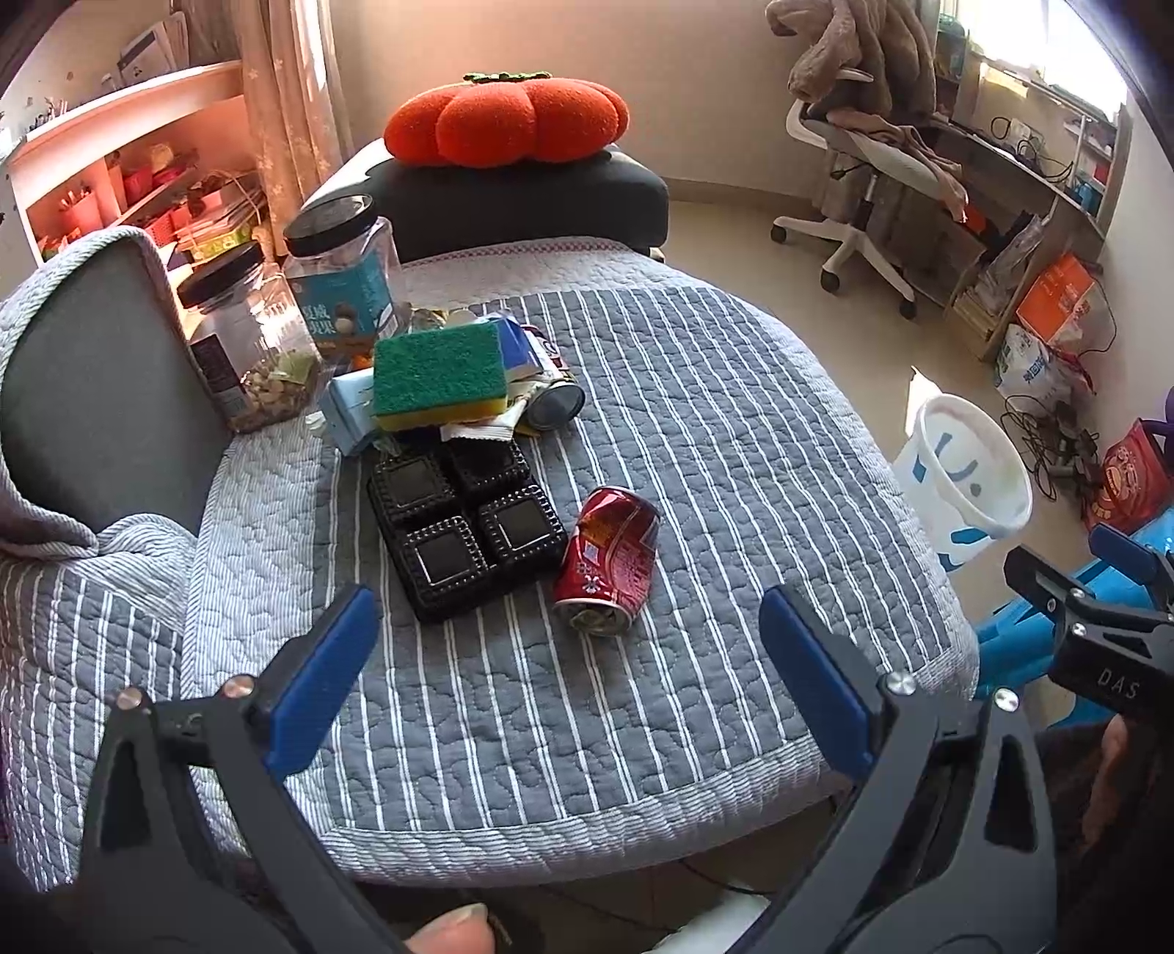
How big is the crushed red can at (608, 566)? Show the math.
True span: about 9.2 cm
Edges: (586, 632), (634, 493)
Span in pixels = sqrt((634 - 586)^2 + (632 - 493)^2) = 147 px
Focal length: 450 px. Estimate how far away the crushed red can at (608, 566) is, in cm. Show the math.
Depth = focal length * true span / span in pixels = 450 * 9.2 / 147 = 28.2 cm
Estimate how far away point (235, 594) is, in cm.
26.9
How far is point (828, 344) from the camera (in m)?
0.952
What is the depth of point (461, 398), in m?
0.271
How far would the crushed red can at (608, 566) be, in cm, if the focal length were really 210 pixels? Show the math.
Depth = focal length * true span / span in pixels = 210 * 9.2 / 147 = 13.1 cm
